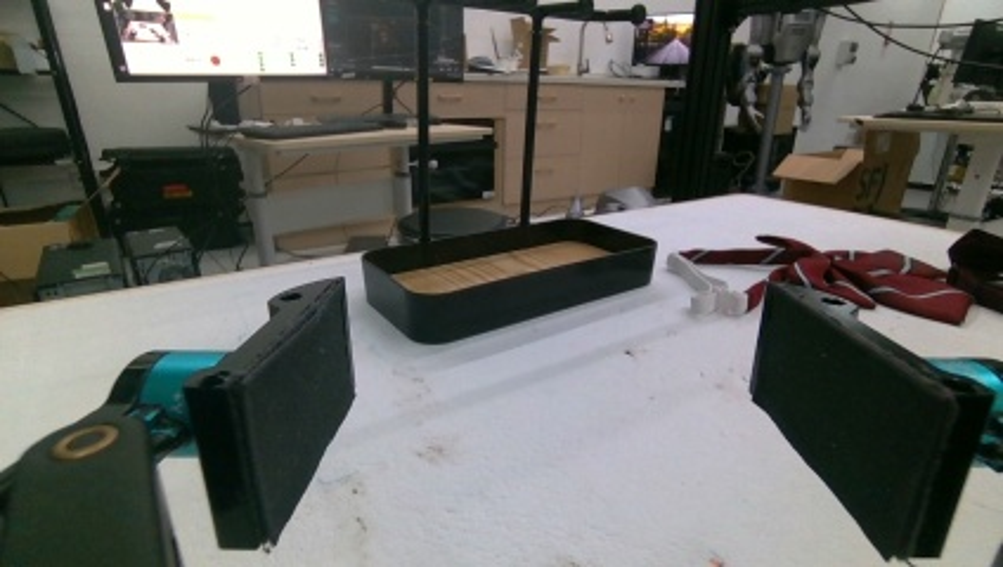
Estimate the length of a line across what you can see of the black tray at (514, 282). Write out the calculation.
True size ≈ 20.7 cm
Edge pixels: (373, 304), (655, 243)
Size in pixels = √((655 - 373)² + (304 - 243)²) = 289 px
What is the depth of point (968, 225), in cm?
168.6
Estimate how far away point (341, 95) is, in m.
2.403
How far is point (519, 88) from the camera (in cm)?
289.2
